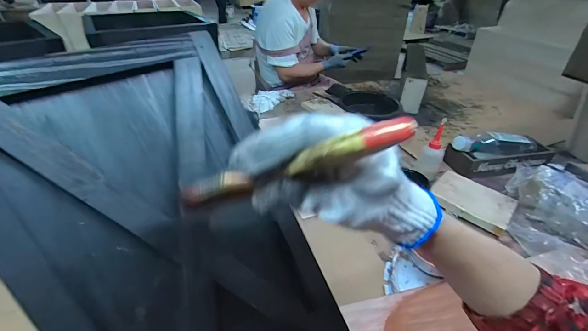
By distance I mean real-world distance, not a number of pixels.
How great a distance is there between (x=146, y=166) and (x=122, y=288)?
10.1 centimetres

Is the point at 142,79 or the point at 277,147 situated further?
the point at 142,79

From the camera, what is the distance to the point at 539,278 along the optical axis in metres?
0.245

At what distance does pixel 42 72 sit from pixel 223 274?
0.219 m

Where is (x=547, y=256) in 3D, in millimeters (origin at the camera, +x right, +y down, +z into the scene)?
(489, 175, 567)

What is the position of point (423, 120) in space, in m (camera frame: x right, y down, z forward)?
(0.476, -0.166, 1.079)

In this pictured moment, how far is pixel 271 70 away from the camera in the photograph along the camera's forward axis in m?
1.463

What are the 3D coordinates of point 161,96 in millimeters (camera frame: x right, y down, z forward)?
(-128, -66, 283)

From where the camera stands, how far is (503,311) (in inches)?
9.79

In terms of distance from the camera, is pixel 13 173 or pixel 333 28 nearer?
pixel 13 173

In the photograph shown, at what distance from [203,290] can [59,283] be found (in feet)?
0.337

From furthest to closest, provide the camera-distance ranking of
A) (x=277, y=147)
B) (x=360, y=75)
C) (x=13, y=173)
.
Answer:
1. (x=360, y=75)
2. (x=13, y=173)
3. (x=277, y=147)

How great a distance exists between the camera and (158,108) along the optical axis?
279 mm

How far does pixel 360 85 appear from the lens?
137.4 cm

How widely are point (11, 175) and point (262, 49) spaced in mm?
1295

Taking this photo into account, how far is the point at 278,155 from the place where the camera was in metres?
0.164

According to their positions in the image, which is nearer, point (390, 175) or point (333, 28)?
point (390, 175)

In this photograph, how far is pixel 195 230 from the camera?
262 millimetres

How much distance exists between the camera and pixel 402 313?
465mm

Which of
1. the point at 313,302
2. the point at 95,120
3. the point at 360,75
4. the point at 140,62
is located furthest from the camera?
the point at 360,75

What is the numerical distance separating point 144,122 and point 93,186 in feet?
0.232

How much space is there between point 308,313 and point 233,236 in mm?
116

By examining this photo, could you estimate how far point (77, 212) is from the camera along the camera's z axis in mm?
228
